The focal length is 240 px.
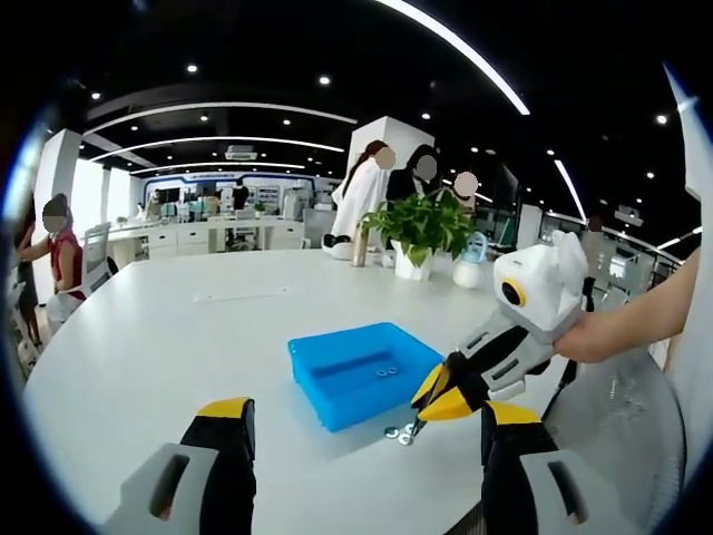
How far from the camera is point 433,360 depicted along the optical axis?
0.972 ft

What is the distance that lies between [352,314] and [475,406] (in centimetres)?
36.9

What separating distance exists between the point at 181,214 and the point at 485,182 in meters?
6.230

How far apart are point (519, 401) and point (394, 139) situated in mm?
3211

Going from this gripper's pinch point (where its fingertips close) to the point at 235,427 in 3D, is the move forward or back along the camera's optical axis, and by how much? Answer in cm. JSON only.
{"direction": "back", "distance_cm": 4.6}

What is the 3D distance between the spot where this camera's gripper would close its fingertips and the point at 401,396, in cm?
16.7

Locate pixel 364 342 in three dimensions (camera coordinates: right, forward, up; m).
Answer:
(-0.010, 0.351, -0.081)

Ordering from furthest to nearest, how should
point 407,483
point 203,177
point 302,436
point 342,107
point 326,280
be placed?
1. point 203,177
2. point 342,107
3. point 326,280
4. point 302,436
5. point 407,483

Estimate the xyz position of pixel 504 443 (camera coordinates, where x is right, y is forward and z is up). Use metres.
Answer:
(0.052, 0.067, -0.060)

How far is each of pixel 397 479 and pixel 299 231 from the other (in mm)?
2696

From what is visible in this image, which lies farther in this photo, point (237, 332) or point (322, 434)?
point (237, 332)

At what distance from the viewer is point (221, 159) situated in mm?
3789

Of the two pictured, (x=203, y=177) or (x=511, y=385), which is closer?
(x=511, y=385)

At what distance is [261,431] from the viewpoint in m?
0.198

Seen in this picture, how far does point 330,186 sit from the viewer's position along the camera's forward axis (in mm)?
4710

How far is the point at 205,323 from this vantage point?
1.221ft

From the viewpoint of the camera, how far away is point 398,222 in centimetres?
75.4

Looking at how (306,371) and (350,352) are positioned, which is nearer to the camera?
(306,371)

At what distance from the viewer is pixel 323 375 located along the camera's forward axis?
304 millimetres

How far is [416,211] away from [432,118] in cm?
292.5

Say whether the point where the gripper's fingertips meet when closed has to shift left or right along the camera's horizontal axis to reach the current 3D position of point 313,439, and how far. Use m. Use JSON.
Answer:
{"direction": "left", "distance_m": 0.064}

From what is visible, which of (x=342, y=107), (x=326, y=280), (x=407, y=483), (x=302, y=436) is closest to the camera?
(x=407, y=483)

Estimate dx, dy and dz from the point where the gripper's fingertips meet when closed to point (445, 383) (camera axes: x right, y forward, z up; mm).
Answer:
(66, 88, -31)

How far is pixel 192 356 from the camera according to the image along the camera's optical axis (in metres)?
0.278

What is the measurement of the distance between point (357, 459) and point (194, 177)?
19.191 ft

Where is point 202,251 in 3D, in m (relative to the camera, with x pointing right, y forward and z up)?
(-1.772, 1.971, 0.398)

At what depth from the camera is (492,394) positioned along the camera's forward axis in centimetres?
16.2
